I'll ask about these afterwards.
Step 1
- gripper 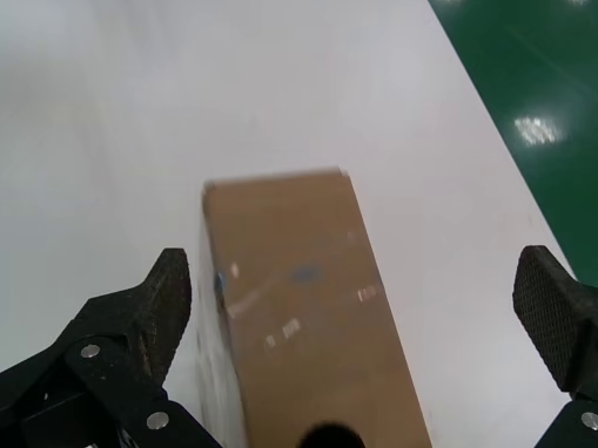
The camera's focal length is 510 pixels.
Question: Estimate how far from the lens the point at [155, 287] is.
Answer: 124mm

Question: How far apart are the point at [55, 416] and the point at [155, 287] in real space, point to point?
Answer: 37mm

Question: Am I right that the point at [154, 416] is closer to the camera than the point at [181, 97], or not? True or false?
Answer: True

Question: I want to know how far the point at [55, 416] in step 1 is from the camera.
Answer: 94mm

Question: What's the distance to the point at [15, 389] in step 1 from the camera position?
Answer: 91mm

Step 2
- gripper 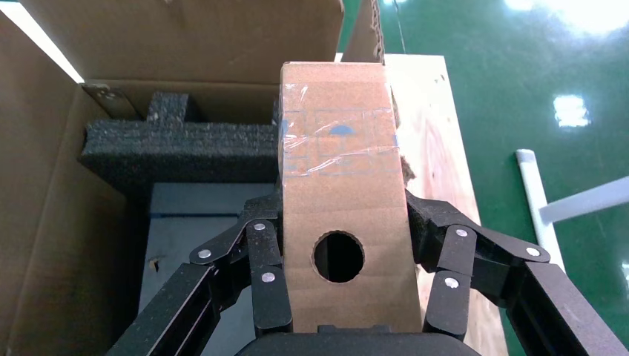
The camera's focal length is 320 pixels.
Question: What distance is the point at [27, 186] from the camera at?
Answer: 256mm

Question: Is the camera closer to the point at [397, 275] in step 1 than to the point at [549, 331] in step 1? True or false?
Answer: False

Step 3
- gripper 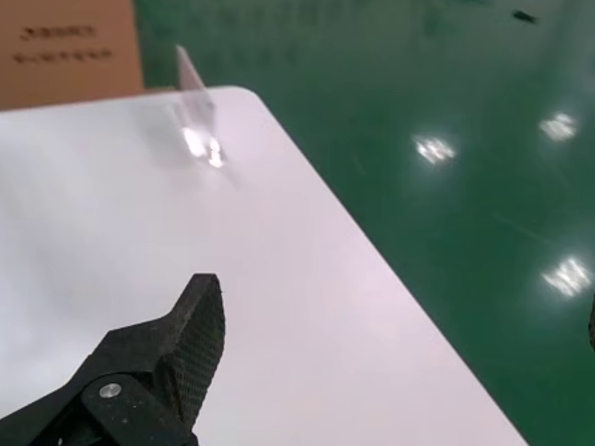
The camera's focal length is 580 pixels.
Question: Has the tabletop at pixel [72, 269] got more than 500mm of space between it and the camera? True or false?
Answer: True

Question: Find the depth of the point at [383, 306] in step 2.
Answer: 117mm

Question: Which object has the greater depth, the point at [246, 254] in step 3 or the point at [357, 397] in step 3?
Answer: The point at [246, 254] in step 3

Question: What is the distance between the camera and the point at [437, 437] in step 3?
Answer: 548mm

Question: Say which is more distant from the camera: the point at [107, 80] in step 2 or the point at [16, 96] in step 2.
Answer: The point at [107, 80] in step 2

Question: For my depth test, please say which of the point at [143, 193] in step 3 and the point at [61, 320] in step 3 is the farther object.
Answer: The point at [143, 193] in step 3

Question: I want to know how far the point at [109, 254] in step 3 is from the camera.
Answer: 749mm

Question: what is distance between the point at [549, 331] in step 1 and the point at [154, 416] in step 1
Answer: 97mm

